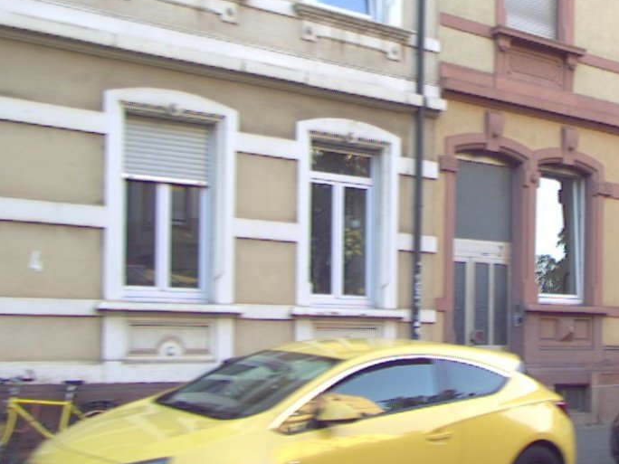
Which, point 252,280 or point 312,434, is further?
point 252,280

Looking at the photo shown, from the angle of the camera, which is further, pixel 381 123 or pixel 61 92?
pixel 381 123

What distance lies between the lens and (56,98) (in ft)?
31.7

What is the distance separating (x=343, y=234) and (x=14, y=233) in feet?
13.9

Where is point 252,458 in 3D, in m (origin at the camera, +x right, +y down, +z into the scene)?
(-0.34, 1.33, 5.39)

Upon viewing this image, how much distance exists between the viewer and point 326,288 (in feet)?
37.5

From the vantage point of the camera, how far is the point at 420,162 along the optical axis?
39.5 ft

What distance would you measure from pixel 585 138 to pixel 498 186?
5.54 feet

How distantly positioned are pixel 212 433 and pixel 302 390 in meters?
1.01

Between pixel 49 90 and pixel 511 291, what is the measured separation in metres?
6.95

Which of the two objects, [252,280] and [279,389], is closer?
[279,389]

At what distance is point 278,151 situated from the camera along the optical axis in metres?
10.9

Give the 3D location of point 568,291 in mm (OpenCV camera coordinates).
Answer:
(4104, 887, 13739)

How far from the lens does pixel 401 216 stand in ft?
38.8

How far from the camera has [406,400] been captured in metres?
6.29

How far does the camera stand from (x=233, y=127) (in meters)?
10.6

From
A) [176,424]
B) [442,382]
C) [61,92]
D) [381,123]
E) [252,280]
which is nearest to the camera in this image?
[176,424]

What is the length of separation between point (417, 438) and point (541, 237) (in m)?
10.2

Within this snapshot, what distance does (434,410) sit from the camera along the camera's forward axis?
20.5 ft

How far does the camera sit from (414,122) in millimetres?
11970

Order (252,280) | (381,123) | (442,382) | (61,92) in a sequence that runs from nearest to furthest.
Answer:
(442,382), (61,92), (252,280), (381,123)

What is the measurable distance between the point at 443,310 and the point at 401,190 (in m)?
1.69

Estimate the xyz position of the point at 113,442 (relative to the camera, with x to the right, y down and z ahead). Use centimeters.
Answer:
(-116, 121, 532)
